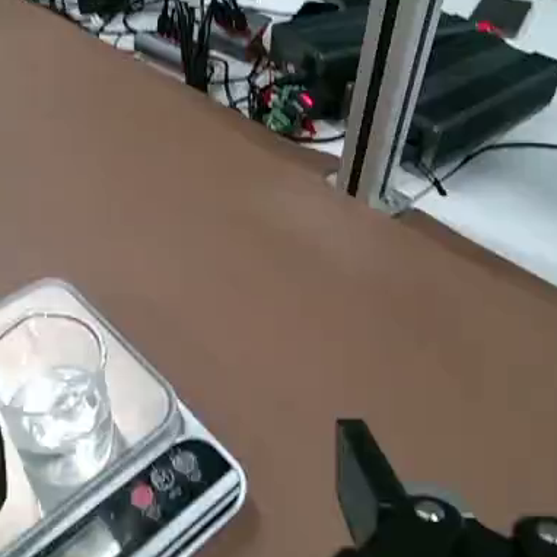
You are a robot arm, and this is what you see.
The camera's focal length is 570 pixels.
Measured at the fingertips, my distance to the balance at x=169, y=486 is 6.8 in.
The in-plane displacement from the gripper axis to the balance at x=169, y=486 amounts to 0.5 in to the left and 4.1 in down.
